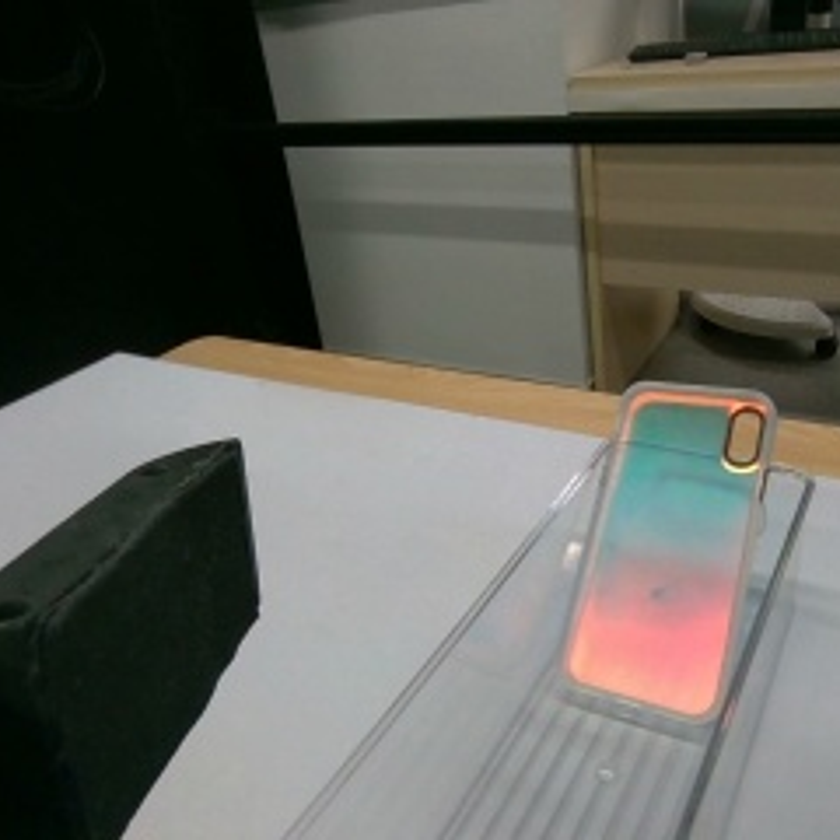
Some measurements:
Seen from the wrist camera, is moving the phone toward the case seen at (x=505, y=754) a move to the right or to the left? left
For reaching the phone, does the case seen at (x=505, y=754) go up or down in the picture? up
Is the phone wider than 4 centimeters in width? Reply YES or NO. YES.
